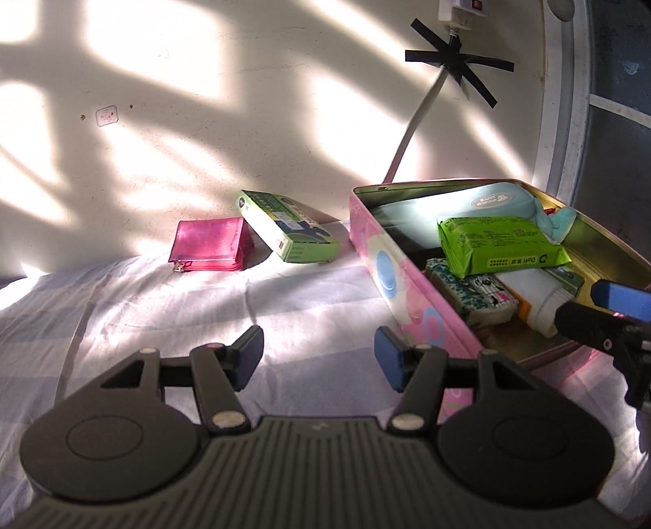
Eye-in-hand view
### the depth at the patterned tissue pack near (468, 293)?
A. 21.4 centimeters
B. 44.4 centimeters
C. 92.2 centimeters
A. 21.4 centimeters

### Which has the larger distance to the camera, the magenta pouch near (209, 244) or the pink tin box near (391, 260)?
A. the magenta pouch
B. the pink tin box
A. the magenta pouch

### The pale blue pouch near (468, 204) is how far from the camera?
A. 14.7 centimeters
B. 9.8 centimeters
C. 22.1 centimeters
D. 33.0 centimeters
D. 33.0 centimeters

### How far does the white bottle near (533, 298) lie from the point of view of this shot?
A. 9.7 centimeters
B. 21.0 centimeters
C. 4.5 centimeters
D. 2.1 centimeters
B. 21.0 centimeters

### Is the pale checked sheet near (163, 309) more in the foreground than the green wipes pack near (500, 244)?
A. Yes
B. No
B. No

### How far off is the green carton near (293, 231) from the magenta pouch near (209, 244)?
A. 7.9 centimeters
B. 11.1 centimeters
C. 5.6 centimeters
B. 11.1 centimeters

